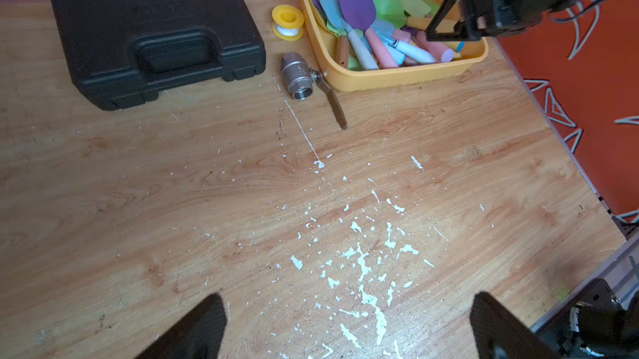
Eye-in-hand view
fingertip-to-black tool case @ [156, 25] displacement ... Left by 26cm, up by 9cm, forward by 32cm
